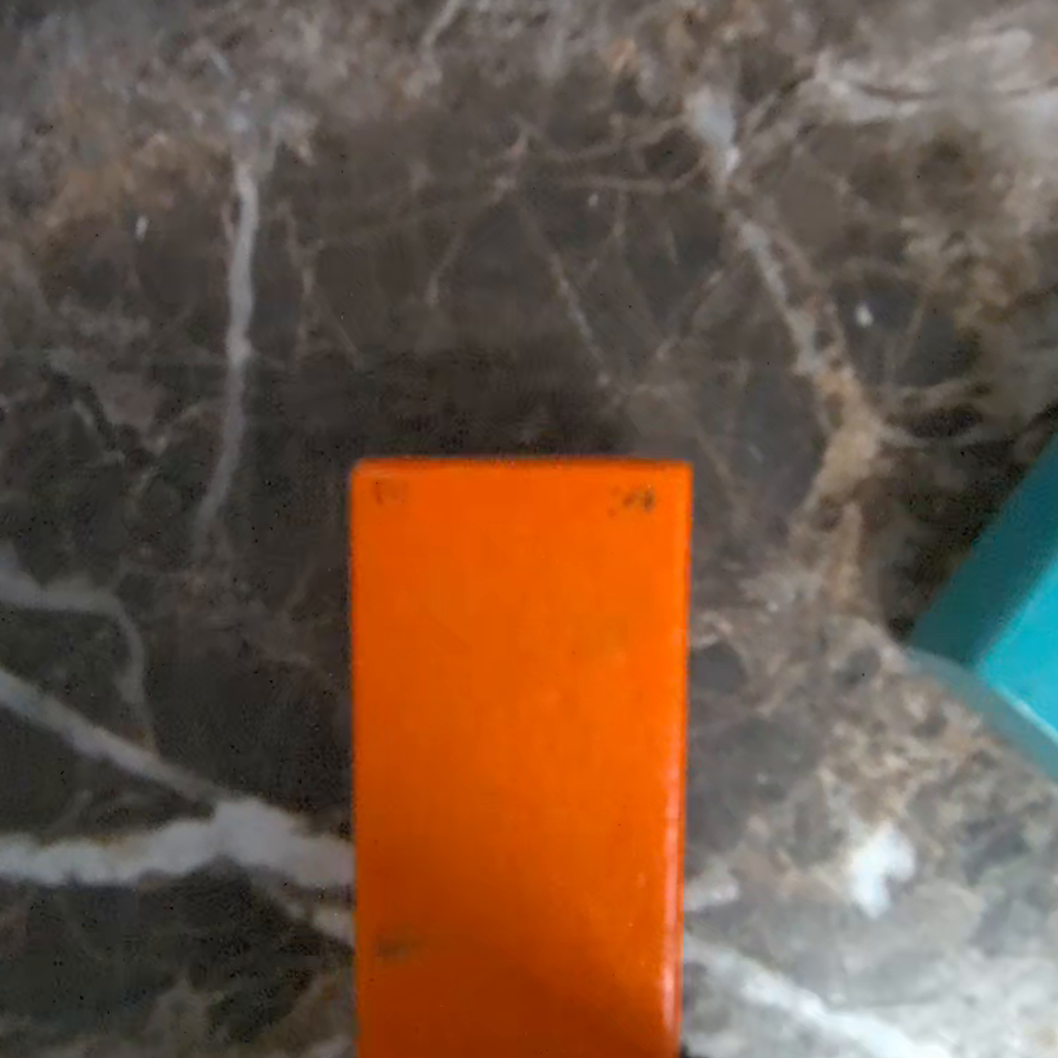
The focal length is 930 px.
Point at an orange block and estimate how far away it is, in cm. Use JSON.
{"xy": [522, 570], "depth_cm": 7.9}
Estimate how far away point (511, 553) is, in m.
0.079
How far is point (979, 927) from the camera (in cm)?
9.9
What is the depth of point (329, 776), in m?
0.097
